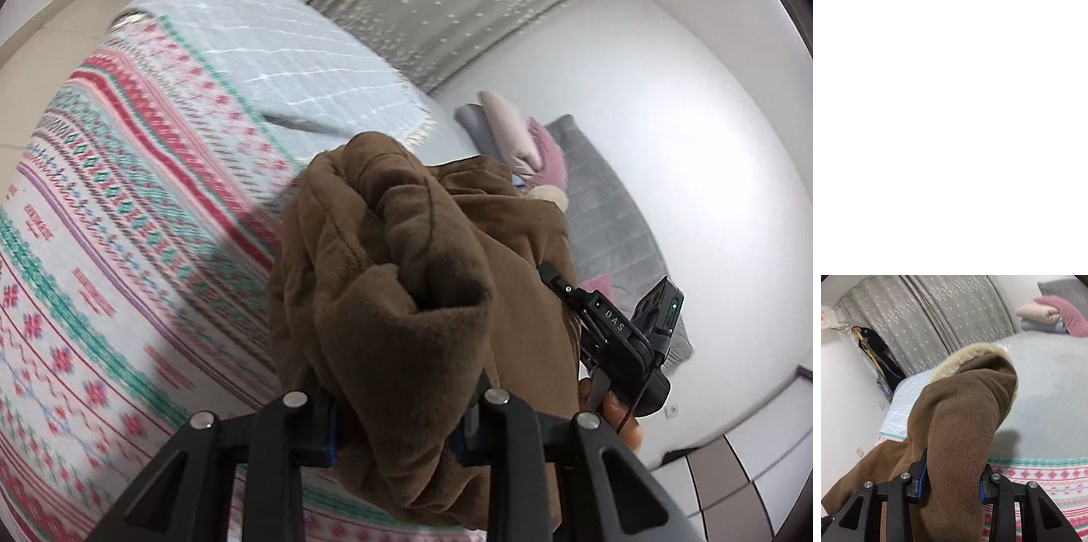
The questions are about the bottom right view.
Q1. Which one is farther, camera-wise: the spot at pixel x=1033, y=349 or the brown garment seen at x=957, y=422?
A1. the spot at pixel x=1033, y=349

Q2. Find which of the spot at pixel x=978, y=339 and the spot at pixel x=919, y=468 lies farther from the camera.
A2. The spot at pixel x=978, y=339.

Q3. How far away from the viewer does the spot at pixel x=968, y=469 sit in centimeters?
A3. Estimated at 7.1cm.

Q4. please estimate depth for the spot at pixel x=975, y=449
Measure in centimeters.
A4. I'd say 7.8cm.

Q5. What distance is there between the spot at pixel x=919, y=468 and the brown garment seen at x=957, y=422 in centimeters?
A5. About 4.1cm, straight-line.

